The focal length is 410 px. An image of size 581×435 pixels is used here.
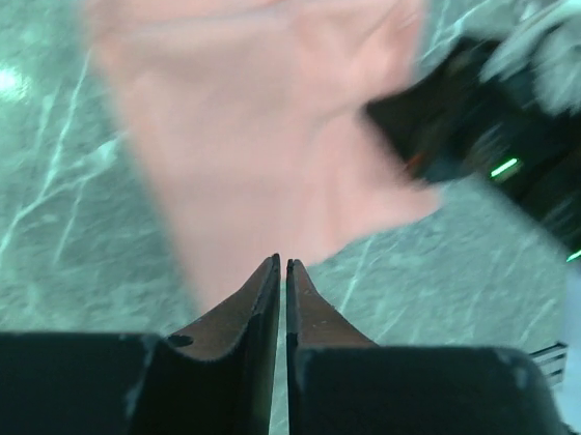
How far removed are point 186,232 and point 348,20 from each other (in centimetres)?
23.4

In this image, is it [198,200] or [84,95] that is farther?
[198,200]

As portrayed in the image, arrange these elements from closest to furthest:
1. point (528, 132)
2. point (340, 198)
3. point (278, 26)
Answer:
point (528, 132)
point (278, 26)
point (340, 198)

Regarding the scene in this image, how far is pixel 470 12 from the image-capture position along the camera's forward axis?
0.44 meters

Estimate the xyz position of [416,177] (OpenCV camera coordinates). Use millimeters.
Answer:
(85, -27, 272)

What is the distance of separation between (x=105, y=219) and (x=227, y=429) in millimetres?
254

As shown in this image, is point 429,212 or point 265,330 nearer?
point 265,330

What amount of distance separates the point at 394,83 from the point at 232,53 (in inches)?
6.61

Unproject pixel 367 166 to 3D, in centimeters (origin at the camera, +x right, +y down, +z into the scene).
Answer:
(7.4, -4.9, 38.5)

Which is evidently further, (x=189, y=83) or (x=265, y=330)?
(x=189, y=83)

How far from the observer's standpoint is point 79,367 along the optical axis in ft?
0.11

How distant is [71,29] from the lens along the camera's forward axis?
255mm

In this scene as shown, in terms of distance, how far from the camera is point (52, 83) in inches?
9.99

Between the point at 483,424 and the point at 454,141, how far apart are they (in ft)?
0.80

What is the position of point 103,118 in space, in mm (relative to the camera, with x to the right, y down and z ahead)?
(-124, -66, 272)

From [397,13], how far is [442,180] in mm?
201

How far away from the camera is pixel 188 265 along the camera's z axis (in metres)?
0.32

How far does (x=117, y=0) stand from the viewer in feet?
0.87

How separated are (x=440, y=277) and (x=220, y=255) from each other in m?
0.29

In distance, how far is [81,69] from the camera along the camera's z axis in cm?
26.1

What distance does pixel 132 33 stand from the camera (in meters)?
0.27

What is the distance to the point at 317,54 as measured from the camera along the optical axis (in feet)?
1.14

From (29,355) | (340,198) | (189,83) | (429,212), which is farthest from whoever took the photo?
(429,212)
